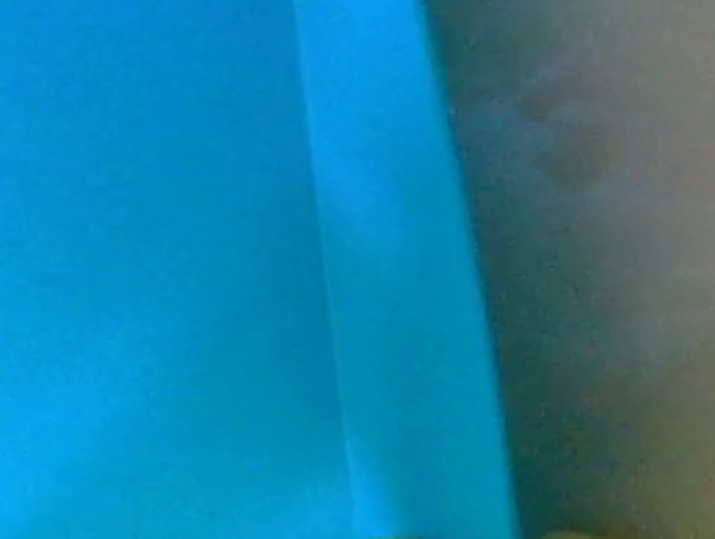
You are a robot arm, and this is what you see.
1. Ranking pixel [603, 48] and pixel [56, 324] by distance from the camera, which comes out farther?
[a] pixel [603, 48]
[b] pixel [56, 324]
b
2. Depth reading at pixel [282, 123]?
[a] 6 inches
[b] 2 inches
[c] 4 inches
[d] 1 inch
c
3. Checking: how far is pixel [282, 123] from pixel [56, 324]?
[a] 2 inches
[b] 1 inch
b
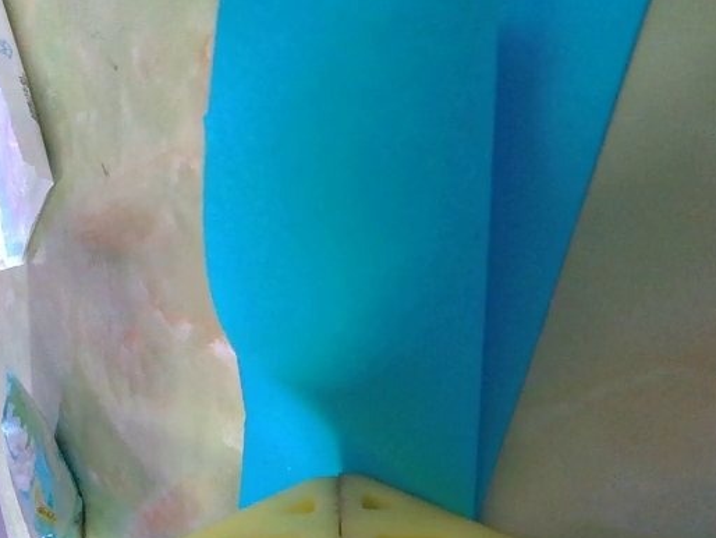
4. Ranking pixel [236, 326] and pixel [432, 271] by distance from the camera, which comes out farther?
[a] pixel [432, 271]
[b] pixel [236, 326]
b
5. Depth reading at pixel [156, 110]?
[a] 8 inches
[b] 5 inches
b
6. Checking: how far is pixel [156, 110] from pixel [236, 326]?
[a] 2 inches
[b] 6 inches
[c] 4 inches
a
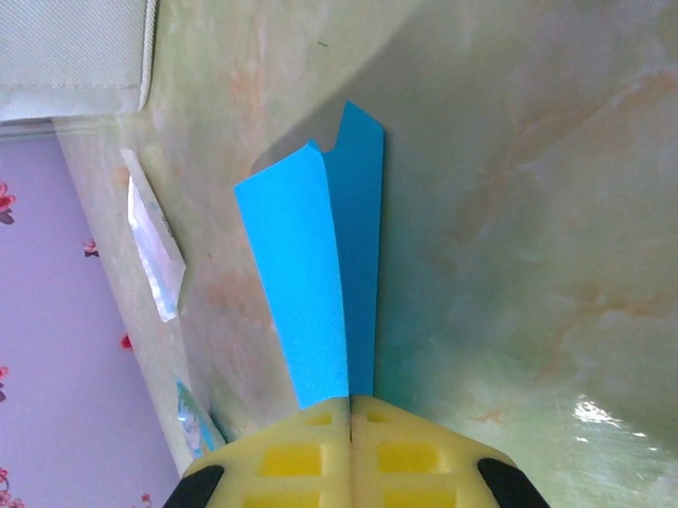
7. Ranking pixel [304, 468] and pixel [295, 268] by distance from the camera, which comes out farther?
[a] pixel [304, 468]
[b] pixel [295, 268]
b
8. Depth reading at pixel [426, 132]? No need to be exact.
4 inches.
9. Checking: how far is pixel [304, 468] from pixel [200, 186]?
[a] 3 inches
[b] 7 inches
b
